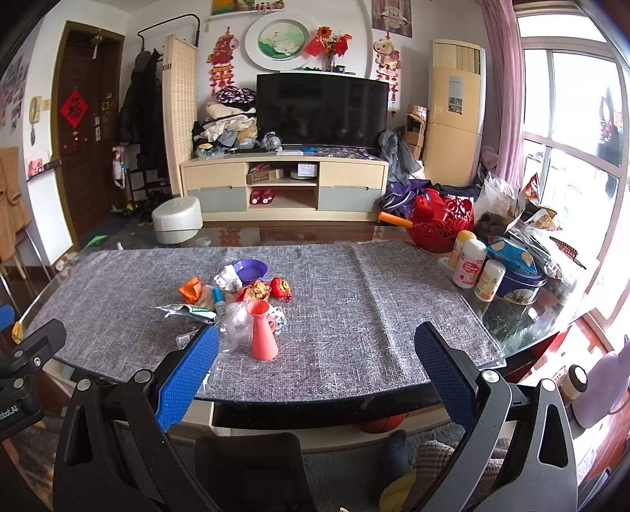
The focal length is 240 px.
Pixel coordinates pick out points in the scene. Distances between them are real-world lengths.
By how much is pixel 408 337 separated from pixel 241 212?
1555 mm

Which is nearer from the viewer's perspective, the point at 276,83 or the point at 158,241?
the point at 158,241

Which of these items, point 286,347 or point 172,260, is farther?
point 172,260

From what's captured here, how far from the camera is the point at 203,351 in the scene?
9.2 centimetres

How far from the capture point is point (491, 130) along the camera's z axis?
1384mm

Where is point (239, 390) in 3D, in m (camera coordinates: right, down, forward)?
(-0.097, 0.169, 0.269)

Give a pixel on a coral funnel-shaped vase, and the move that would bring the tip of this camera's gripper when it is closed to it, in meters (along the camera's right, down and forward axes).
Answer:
(262, 334), offset (-0.069, 0.061, 0.168)

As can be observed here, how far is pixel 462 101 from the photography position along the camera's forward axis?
4.357 feet

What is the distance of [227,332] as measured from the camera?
13.65 inches

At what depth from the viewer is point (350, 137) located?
181.1 cm

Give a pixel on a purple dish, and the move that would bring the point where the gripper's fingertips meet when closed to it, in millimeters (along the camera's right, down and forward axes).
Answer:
(250, 271), offset (-136, -11, 371)

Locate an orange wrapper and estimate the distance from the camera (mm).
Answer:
(190, 289), 389 mm

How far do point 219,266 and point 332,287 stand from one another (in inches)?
9.91

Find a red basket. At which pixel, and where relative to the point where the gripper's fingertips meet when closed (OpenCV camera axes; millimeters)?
(445, 224), offset (327, -124, 413)

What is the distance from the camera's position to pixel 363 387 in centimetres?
28.1

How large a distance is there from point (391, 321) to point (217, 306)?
0.291 m

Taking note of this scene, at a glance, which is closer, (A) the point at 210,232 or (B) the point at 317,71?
(A) the point at 210,232

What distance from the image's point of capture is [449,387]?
70mm

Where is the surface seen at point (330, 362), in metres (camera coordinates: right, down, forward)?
(0.023, 0.145, 0.318)

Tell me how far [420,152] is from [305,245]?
170.0 centimetres

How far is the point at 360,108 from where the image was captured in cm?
169.7

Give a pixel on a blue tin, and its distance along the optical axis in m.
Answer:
(519, 285), 0.398 m

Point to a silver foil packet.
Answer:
(183, 311)
